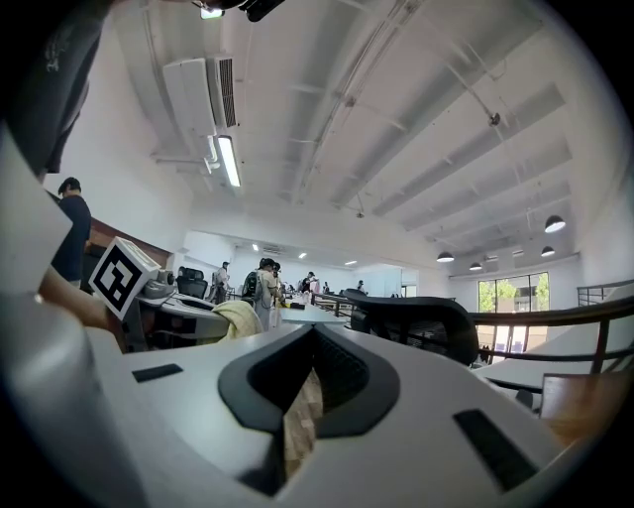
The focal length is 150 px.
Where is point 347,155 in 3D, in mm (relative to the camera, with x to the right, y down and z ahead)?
(564, -1826, 2525)

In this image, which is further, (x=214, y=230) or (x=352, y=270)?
(x=352, y=270)

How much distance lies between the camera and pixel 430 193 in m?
3.038

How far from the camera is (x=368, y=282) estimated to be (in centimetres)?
527.5

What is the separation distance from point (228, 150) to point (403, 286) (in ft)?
21.224

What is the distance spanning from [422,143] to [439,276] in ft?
16.842

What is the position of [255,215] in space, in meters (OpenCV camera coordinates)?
(-1.697, -0.973, 3.838)

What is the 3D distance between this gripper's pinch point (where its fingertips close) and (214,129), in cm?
244.1

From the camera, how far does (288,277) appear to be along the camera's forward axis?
4911mm

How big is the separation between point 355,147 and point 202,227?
4.163m

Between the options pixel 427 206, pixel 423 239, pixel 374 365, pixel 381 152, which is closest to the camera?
pixel 374 365

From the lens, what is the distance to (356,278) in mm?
5254

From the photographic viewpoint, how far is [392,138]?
6.659ft

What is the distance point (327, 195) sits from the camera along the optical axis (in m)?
3.748

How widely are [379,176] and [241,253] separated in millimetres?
4754

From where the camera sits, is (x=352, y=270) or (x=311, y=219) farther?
(x=352, y=270)

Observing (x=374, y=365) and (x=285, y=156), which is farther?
(x=285, y=156)

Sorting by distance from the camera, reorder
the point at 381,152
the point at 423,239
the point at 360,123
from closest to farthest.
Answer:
the point at 360,123, the point at 381,152, the point at 423,239

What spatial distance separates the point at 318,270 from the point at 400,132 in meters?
4.349

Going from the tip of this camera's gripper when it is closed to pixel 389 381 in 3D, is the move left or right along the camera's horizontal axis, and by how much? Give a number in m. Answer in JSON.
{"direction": "right", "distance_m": 0.033}

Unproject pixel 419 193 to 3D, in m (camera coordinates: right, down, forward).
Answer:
(2.508, -1.416, 3.130)

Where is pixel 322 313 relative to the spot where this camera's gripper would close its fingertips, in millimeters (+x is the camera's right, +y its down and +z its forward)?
(90, 974, 2286)

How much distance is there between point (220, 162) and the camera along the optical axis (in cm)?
207.2

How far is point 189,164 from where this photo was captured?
2176mm

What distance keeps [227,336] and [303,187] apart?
348.8cm

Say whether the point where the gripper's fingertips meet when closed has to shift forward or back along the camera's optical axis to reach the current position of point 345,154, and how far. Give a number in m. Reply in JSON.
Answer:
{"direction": "forward", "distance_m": 2.400}

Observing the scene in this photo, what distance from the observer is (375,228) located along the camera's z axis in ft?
14.778
